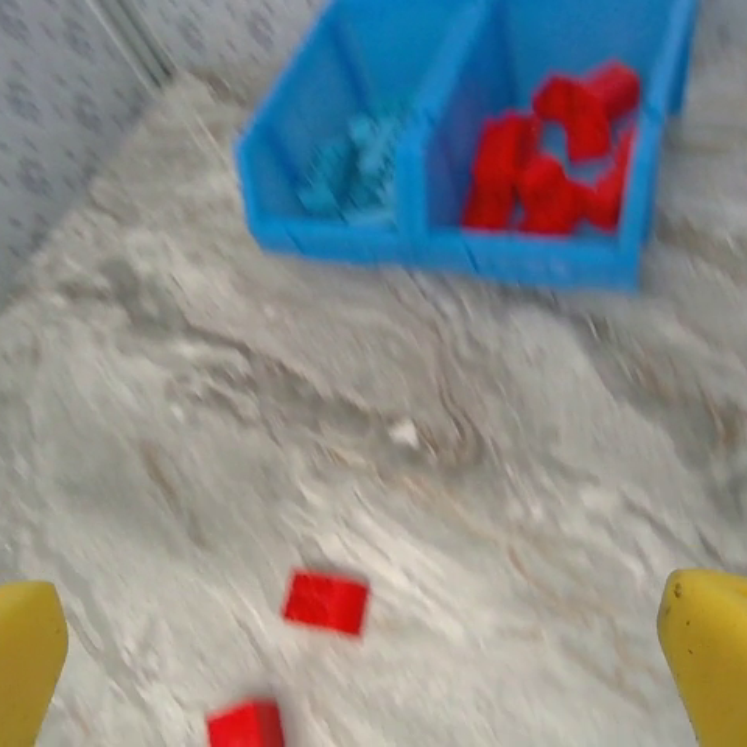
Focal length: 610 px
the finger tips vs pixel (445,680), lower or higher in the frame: higher
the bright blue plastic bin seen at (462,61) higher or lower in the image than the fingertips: higher
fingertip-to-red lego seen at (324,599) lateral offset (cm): 1.9 to the left
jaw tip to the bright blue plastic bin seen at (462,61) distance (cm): 44.1
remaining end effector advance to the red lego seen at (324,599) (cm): 20.6
